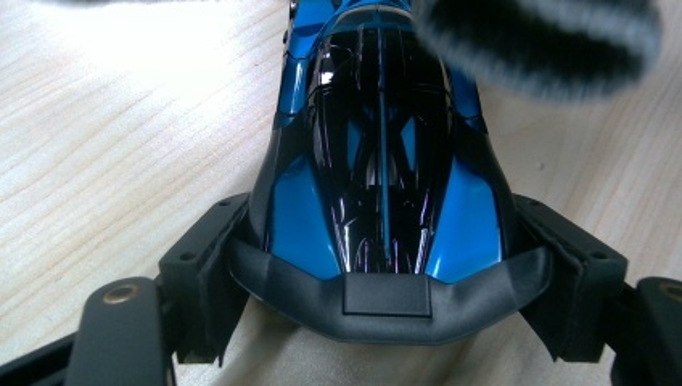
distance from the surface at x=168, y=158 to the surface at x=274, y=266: 3.3 in
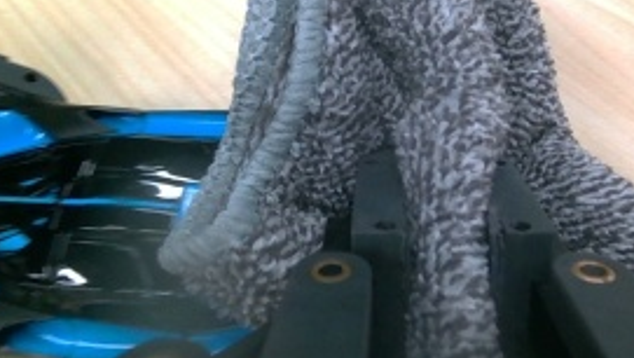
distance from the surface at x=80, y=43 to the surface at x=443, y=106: 5.7 in
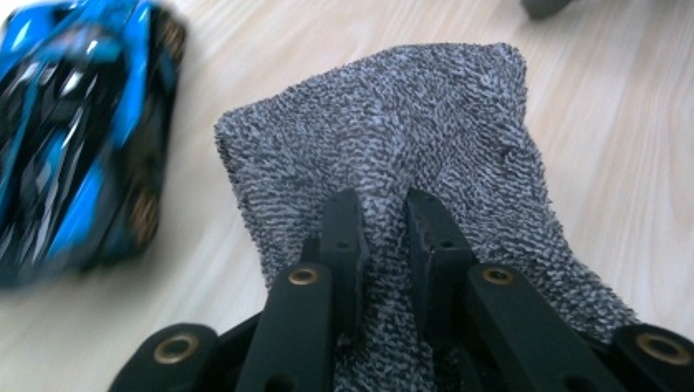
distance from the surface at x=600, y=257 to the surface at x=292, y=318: 5.3 in
